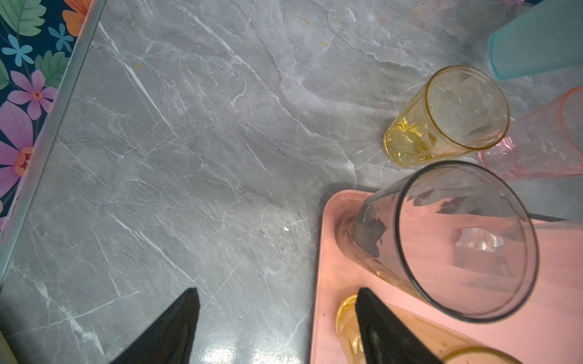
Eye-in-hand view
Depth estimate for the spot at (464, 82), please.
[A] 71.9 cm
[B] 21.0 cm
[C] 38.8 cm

B

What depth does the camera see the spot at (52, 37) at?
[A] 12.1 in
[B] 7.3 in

A

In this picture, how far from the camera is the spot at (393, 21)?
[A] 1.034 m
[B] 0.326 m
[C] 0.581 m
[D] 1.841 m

B

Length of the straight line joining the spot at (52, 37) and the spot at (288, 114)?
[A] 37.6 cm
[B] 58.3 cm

A

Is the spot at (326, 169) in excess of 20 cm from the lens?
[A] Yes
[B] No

A

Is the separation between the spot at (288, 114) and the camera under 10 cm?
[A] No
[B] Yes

A

